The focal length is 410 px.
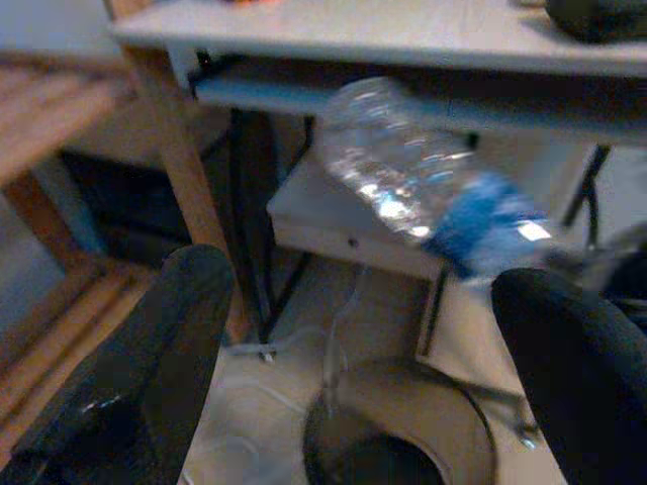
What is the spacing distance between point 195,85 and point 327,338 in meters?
0.643

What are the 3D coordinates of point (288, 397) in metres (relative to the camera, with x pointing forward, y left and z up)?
(0.869, 0.081, -0.327)

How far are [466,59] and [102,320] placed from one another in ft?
2.846

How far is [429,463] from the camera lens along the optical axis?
73.1cm

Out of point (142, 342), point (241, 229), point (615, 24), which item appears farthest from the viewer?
point (241, 229)

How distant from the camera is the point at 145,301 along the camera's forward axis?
0.072 metres

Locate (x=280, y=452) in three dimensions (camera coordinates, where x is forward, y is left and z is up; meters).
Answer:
(0.806, 0.091, -0.411)

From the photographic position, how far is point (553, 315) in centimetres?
7.8

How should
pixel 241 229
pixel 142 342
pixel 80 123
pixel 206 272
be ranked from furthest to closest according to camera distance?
pixel 241 229 > pixel 80 123 > pixel 206 272 > pixel 142 342

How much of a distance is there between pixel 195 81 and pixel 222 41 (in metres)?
0.090

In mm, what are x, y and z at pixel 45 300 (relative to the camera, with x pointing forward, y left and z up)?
(901, 620, -127)

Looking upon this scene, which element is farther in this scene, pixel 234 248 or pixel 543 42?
pixel 234 248

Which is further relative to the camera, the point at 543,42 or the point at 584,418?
the point at 543,42

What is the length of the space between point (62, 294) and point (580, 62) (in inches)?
40.30

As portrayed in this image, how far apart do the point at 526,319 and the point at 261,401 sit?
33.92 inches

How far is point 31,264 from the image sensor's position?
2.888 ft

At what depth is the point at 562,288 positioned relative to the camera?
0.083 meters

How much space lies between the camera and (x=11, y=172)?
0.406 metres

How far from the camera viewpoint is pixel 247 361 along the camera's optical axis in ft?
3.035

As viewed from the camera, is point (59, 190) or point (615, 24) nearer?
point (615, 24)

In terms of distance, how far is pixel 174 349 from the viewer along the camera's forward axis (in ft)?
0.215

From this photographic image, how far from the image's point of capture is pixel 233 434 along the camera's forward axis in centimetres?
83.0

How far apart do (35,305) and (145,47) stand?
2.319ft
